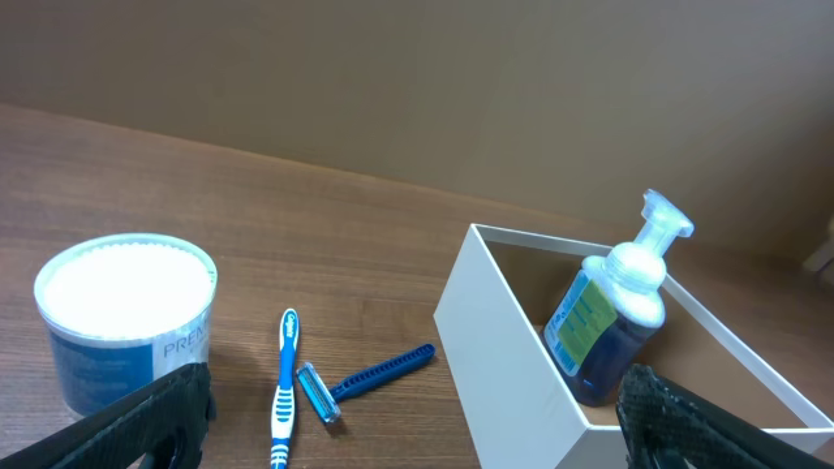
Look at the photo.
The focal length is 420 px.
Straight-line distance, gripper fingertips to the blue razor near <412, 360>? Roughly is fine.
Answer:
Around 0.24 metres
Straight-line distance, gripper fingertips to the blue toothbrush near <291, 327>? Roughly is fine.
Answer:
Around 0.24 metres
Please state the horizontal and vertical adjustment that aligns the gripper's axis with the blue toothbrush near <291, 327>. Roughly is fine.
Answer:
0.10 metres to the left, 0.13 metres down
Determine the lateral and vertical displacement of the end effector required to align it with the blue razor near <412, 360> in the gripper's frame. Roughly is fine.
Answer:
0.01 metres to the left, 0.16 metres down
